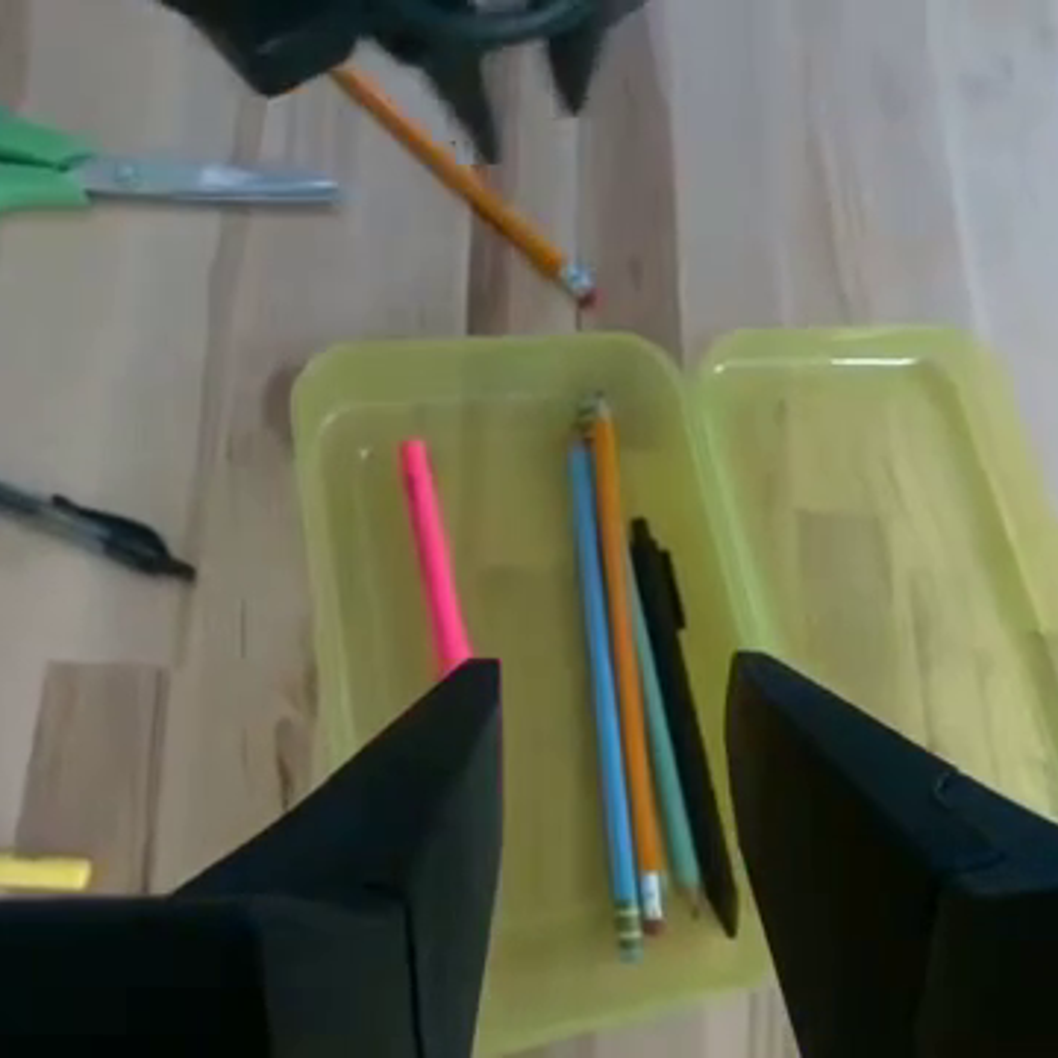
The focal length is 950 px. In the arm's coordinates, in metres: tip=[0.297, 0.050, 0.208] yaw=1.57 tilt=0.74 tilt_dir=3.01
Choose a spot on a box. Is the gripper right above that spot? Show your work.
Box: pixel (695, 636)
Where the gripper would land: (476, 828)
Gap right in the image ≈ 0.077 m
Gap up in the image ≈ 0.067 m
Image right, in the arm's axes = (cos(yaw), sin(yaw)) = (cos(1.57), sin(1.57)) = (0.001, 1.000)
Image up, in the arm's axes = (-sin(yaw), cos(yaw)) = (-1.000, 0.001)
Move = gap right · image right + gap up · image up = 0.077 · (0.001, 1.000) + 0.067 · (-1.000, 0.001) = (-0.067, 0.077) m
Target = tip + move = (0.297, 0.050) + (-0.067, 0.077) = (0.230, 0.127) m
Distance to move = √((-0.067)² + 0.077²) = 0.102 m
Lined up (within 0.02 m)? 0.102 ≥ 0.02, so no
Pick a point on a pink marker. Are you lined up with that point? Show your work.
Pink marker: pixel (433, 559)
Where the gripper would land: (476, 828)
Gap right in the image ≈ -0.017 m
Gap up in the image ≈ 0.087 m
Image right, in the arm's axes = (cos(yaw), sin(yaw)) = (cos(1.57), sin(1.57)) = (0.001, 1.000)
Image up, in the arm's axes = (-sin(yaw), cos(yaw)) = (-1.000, 0.001)
Move = gap right · image right + gap up · image up = -0.017 · (0.001, 1.000) + 0.087 · (-1.000, 0.001) = (-0.087, -0.017) m
Target = tip + move = (0.297, 0.050) + (-0.087, -0.017) = (0.210, 0.033) m
Distance to move = √((-0.087)² + (-0.017)²) = 0.089 m
Lined up (within 0.02 m)? 0.089 ≥ 0.02, so no
